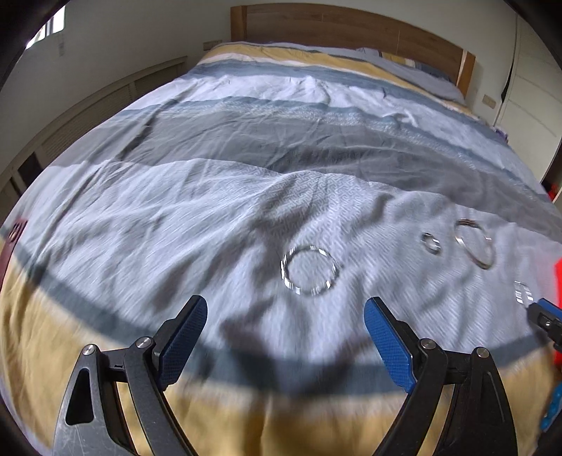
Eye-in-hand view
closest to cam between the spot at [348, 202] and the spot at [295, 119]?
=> Looks like the spot at [348, 202].
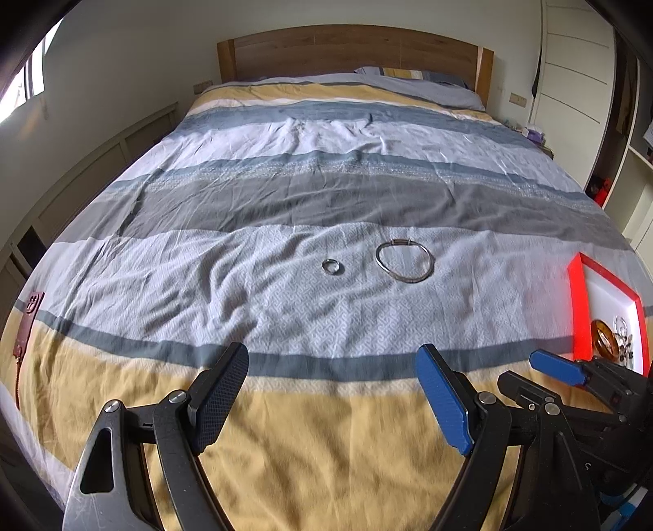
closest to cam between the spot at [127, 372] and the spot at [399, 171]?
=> Looks like the spot at [127, 372].
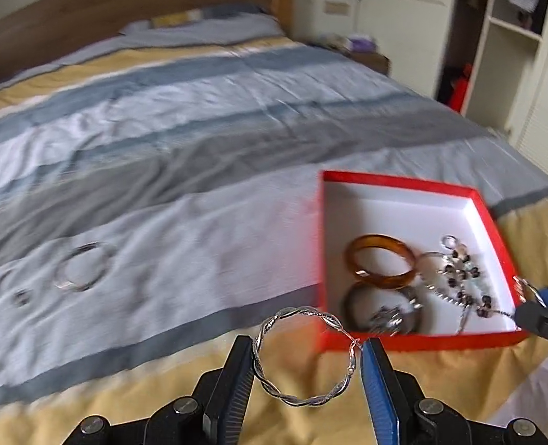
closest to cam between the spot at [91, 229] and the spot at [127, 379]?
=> Looks like the spot at [127, 379].
